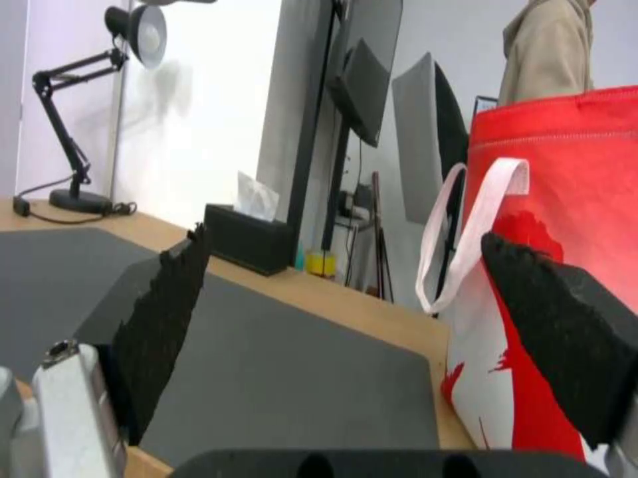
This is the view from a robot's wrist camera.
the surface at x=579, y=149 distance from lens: 23.8 centimetres
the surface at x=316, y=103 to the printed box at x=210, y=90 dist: not in this picture
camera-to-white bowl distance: not visible
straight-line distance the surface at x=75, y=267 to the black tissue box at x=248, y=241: 35.6 centimetres
